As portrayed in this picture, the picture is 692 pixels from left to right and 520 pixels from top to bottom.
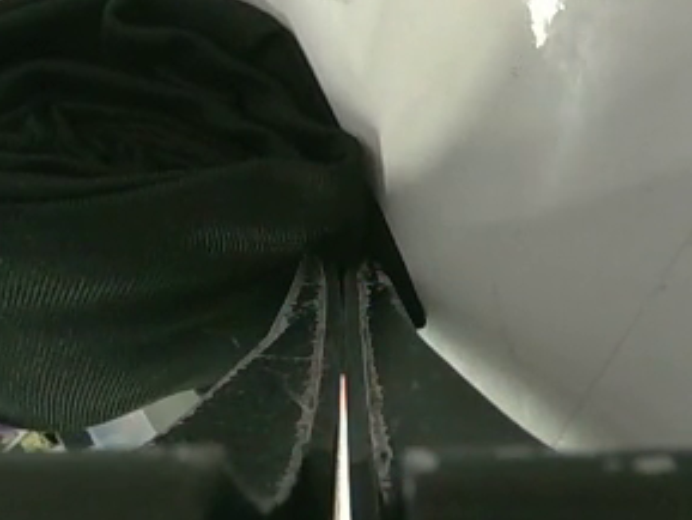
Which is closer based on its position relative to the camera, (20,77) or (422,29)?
(422,29)

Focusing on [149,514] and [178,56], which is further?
[178,56]

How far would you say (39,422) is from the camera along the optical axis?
15.2cm

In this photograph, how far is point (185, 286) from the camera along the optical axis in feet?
0.45

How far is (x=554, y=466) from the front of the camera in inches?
1.38

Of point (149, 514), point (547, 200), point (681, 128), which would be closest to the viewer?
point (149, 514)

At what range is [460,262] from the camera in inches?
4.99

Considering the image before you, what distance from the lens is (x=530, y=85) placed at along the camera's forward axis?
0.10m

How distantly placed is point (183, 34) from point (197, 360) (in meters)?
0.05

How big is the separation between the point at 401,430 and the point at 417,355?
0.81 inches

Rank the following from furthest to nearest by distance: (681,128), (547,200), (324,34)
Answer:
(324,34) > (547,200) > (681,128)

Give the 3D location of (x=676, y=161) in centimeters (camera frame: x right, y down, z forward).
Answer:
(3.0, -0.9, 8.3)

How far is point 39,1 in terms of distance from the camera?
0.15 meters

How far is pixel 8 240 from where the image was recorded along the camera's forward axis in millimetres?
130

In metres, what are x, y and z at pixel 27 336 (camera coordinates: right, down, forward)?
(-0.047, 0.011, 0.141)

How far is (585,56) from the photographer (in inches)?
3.38

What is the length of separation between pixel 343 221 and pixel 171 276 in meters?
0.03

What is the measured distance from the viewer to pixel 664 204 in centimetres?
8.7

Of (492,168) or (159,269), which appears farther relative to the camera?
(159,269)

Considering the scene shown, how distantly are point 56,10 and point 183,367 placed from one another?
6.2 cm

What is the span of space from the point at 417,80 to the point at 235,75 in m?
0.04

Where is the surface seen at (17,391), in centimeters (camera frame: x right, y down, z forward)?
(-5.1, 2.0, 14.9)

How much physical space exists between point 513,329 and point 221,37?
0.06 meters
